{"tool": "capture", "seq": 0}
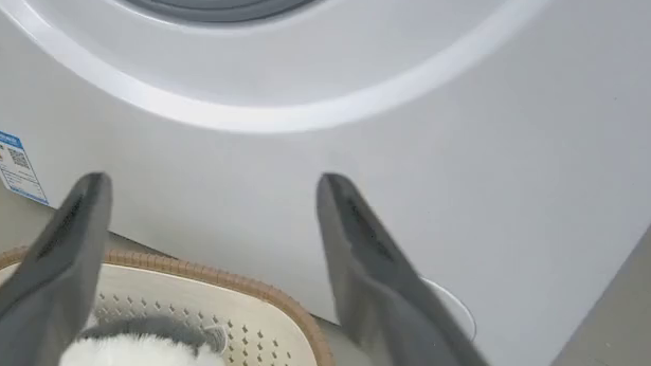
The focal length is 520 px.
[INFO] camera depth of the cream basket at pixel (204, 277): 0.39 metres.
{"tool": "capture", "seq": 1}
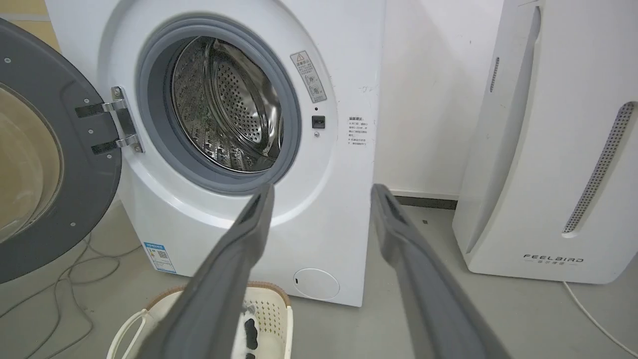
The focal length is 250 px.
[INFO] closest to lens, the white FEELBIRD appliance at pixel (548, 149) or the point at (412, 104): The white FEELBIRD appliance at pixel (548, 149).
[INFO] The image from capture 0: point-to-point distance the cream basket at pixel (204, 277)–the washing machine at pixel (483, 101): 0.23 metres.
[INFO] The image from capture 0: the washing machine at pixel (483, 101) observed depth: 0.31 metres.
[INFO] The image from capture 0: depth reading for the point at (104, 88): 0.41 metres.
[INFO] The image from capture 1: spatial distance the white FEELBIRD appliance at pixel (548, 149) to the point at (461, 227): 0.35 metres.
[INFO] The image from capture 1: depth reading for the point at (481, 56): 0.71 metres.
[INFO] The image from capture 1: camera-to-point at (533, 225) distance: 0.56 metres.
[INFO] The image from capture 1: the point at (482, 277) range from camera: 0.68 metres.
